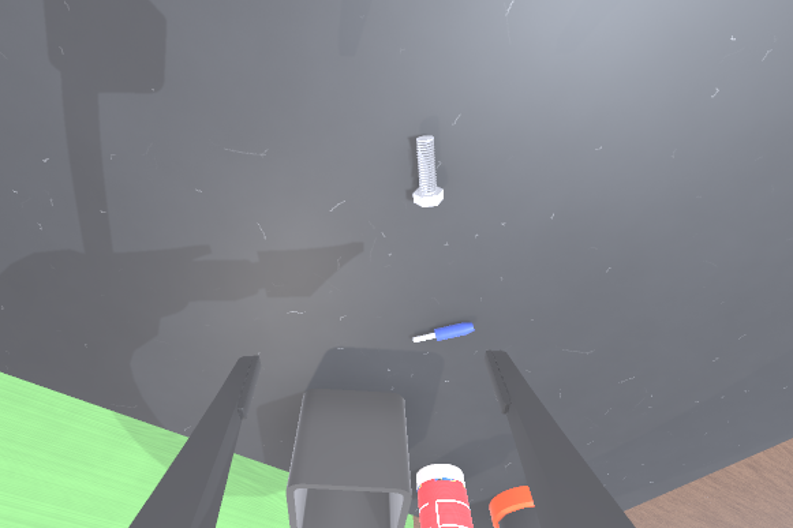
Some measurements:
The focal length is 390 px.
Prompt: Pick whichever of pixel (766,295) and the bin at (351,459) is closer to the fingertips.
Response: the bin

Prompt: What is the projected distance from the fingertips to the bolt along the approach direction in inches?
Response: 4.1 inches

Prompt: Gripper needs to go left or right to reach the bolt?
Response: right

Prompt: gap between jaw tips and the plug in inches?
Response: 5.9 inches

